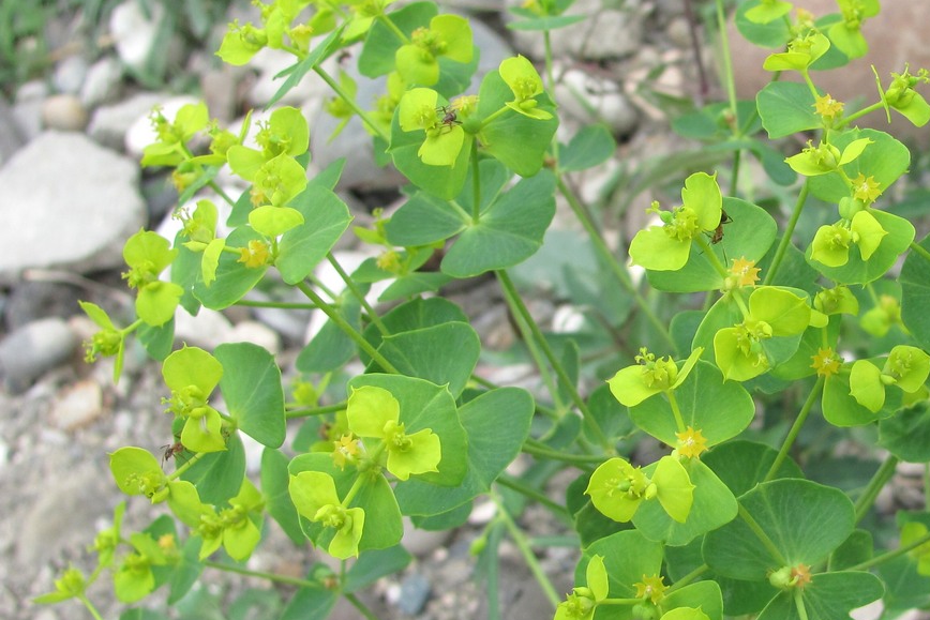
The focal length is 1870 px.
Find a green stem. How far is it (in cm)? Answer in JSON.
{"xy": [550, 358], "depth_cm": 30.4}
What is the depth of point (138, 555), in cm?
31.4
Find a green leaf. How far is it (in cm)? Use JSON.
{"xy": [781, 529], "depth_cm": 28.4}
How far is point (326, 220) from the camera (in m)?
0.279
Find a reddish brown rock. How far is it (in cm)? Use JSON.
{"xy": [906, 20], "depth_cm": 47.2}
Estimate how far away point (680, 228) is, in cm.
27.2
